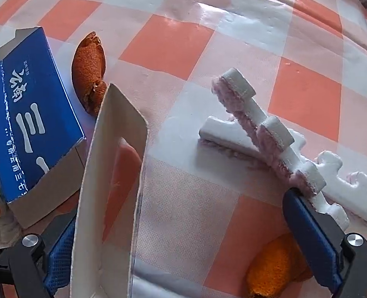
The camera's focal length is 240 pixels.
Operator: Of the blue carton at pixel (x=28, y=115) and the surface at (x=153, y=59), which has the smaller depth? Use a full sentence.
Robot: In the comparison between the blue carton at pixel (x=28, y=115) and the surface at (x=153, y=59), the closer to the camera is the blue carton at pixel (x=28, y=115).
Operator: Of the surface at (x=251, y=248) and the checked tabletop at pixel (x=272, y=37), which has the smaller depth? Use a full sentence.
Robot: In the comparison between the surface at (x=251, y=248) and the checked tabletop at pixel (x=272, y=37), the closer to the camera is the surface at (x=251, y=248).
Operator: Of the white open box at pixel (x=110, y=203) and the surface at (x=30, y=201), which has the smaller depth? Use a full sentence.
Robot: In the comparison between the white open box at pixel (x=110, y=203) and the surface at (x=30, y=201), the closer to the camera is the surface at (x=30, y=201).
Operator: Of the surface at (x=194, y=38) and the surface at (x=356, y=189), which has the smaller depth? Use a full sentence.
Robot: In the comparison between the surface at (x=194, y=38) and the surface at (x=356, y=189), the closer to the camera is the surface at (x=356, y=189).
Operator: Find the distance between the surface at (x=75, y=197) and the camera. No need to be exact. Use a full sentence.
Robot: The surface at (x=75, y=197) appears at a camera distance of 13 centimetres.
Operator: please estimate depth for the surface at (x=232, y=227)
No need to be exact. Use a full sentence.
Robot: From the lens, the surface at (x=232, y=227) is about 12 centimetres away.
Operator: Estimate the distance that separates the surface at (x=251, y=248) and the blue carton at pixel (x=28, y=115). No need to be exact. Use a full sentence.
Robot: The distance separating the surface at (x=251, y=248) and the blue carton at pixel (x=28, y=115) is roughly 14 centimetres.
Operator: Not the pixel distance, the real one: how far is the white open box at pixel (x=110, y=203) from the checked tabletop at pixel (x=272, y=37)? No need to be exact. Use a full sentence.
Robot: Going straight from the white open box at pixel (x=110, y=203) to the checked tabletop at pixel (x=272, y=37) covers 17 centimetres.
